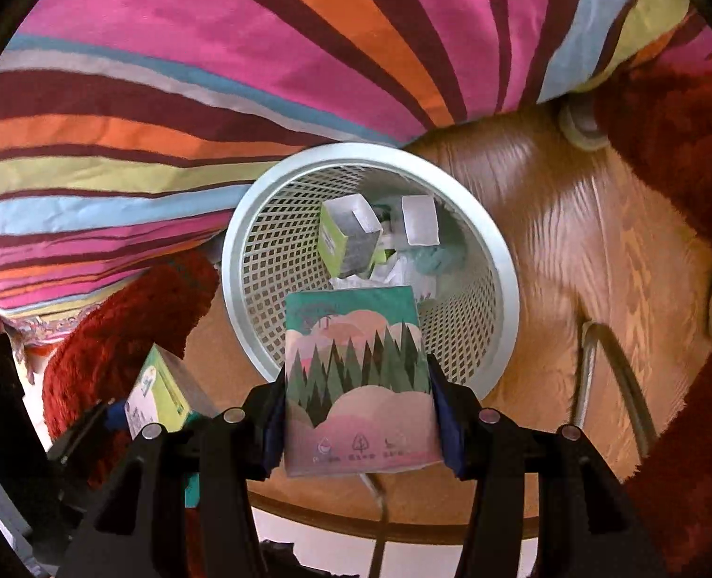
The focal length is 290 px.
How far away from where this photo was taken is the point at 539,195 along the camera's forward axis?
0.322m

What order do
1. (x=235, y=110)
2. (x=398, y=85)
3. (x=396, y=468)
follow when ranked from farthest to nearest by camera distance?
(x=398, y=85) → (x=235, y=110) → (x=396, y=468)

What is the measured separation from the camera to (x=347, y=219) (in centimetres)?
29.0

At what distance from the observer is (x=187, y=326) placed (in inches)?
13.52

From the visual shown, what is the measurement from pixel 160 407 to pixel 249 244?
17.3 centimetres

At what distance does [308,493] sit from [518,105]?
1068 millimetres

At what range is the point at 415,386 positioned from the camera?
0.090 meters

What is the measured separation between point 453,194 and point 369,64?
0.089 m

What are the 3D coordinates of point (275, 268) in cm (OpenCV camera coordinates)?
(-8.6, -2.2, 29.7)

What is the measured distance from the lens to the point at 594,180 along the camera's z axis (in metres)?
0.278

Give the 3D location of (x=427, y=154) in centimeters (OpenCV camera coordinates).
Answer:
(9.8, -18.5, 35.7)

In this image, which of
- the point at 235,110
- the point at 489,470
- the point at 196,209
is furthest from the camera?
the point at 196,209

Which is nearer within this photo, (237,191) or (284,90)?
(284,90)

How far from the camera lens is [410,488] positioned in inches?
23.87

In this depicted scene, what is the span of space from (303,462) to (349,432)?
1.8 cm

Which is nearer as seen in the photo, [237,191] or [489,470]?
[489,470]

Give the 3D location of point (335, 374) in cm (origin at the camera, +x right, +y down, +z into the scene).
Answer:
(-0.7, 2.8, 9.2)

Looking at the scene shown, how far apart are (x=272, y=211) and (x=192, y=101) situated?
0.163 m

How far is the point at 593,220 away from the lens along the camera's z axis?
29.8cm

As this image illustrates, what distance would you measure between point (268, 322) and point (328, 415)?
0.739ft

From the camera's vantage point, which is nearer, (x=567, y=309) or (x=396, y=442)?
(x=396, y=442)

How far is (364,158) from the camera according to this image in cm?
16.7

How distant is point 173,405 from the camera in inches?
3.87
